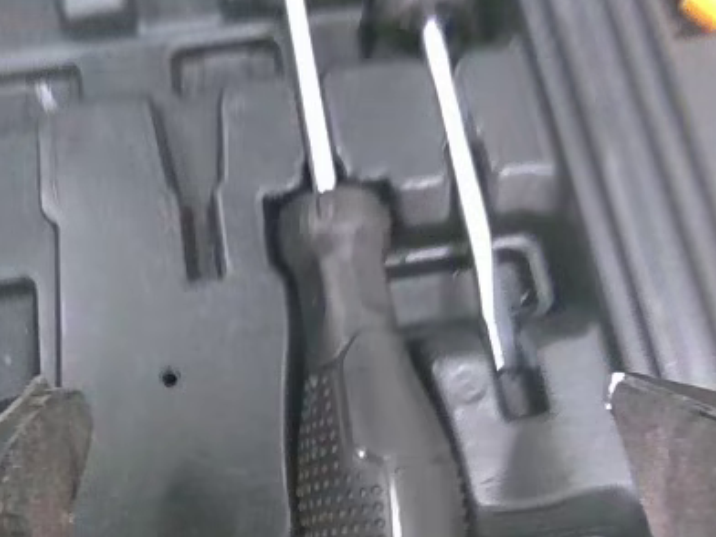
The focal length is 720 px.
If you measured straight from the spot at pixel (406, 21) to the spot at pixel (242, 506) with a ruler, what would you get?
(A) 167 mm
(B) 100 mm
B

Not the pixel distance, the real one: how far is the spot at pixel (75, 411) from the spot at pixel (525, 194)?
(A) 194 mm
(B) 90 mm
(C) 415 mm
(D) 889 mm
B

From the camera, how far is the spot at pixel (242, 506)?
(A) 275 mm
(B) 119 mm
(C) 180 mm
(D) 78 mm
B

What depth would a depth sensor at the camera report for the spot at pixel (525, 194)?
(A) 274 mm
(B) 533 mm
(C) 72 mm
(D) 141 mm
D

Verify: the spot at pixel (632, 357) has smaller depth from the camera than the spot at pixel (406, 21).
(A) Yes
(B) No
A

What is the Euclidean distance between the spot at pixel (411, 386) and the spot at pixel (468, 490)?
20 mm.

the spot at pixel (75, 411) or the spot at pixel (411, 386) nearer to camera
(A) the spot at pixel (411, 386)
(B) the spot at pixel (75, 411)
B

